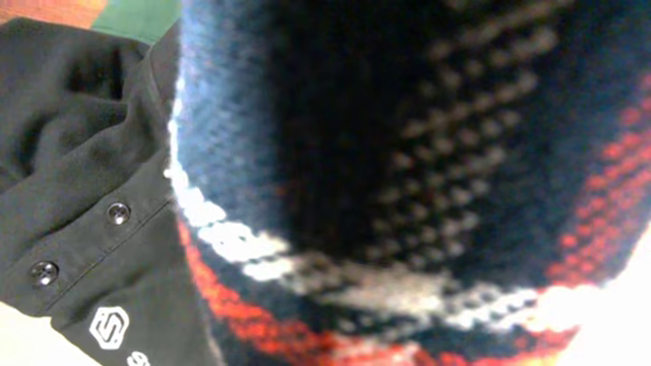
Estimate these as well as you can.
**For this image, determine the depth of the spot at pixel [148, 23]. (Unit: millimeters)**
Approximately 260mm.

